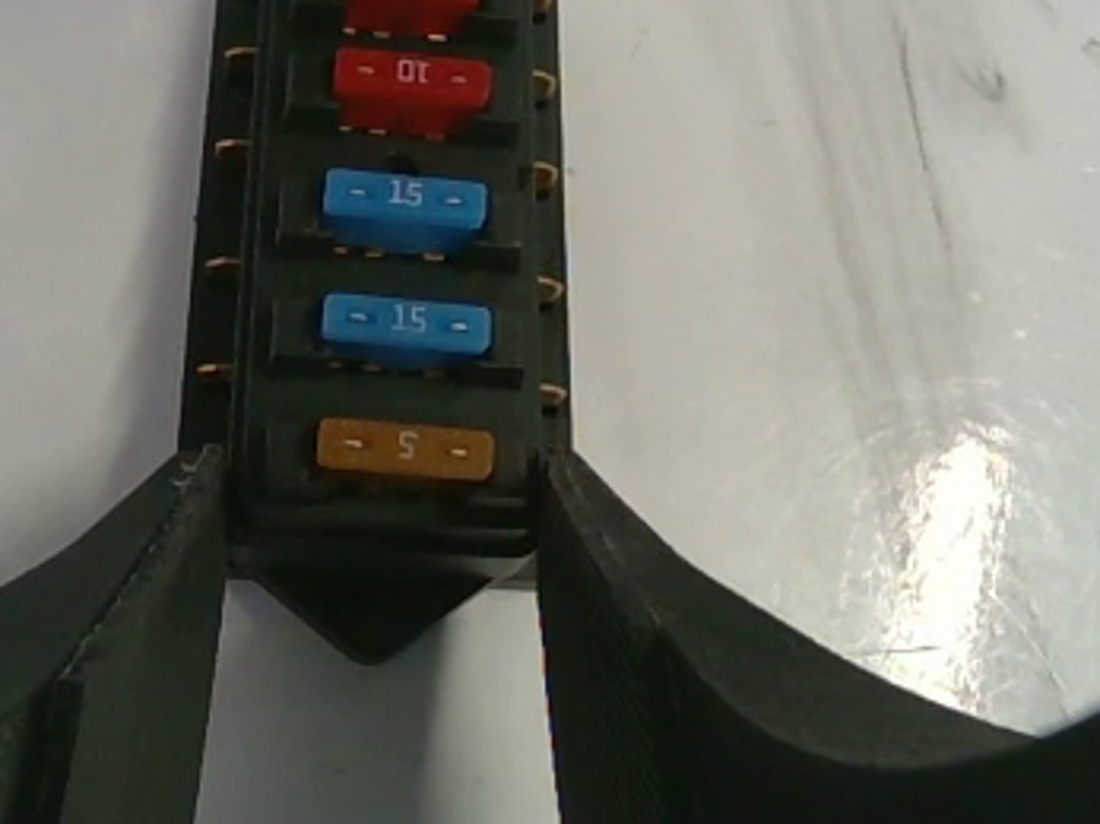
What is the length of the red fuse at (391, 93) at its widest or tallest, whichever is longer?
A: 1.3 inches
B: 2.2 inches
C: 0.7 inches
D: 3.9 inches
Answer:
C
